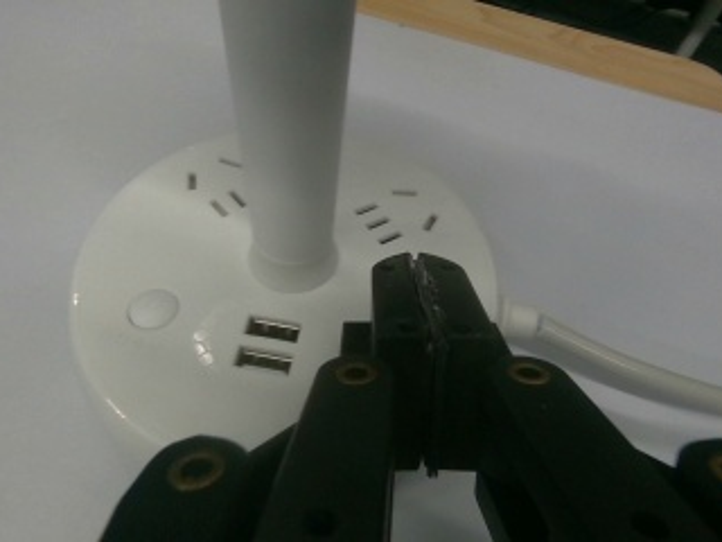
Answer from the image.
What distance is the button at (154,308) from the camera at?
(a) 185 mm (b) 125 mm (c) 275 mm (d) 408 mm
(b) 125 mm
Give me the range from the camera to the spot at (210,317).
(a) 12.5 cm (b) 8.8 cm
(a) 12.5 cm
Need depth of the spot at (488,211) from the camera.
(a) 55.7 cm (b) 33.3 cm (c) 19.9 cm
(c) 19.9 cm
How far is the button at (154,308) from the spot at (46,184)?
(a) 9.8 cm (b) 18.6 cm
(a) 9.8 cm
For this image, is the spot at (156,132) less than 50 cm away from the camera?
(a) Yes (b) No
(a) Yes
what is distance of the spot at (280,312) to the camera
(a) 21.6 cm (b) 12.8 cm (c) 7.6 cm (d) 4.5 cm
(b) 12.8 cm
